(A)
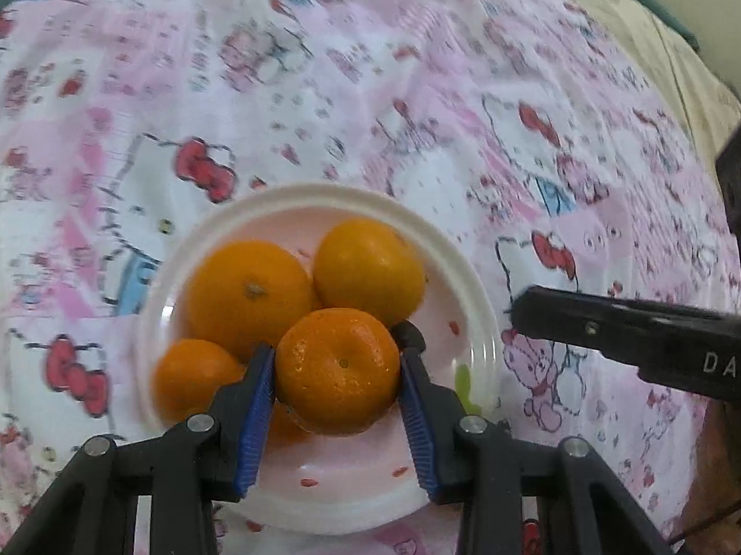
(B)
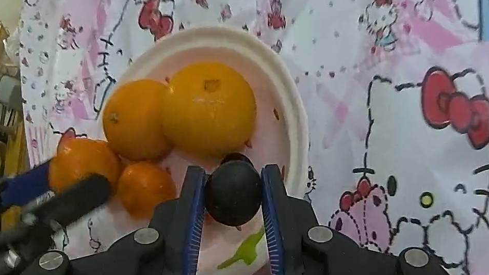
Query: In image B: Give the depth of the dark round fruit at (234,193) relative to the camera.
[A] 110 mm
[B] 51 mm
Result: [A] 110 mm
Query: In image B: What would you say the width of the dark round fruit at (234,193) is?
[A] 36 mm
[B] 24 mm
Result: [B] 24 mm
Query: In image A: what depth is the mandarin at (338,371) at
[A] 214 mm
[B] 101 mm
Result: [B] 101 mm
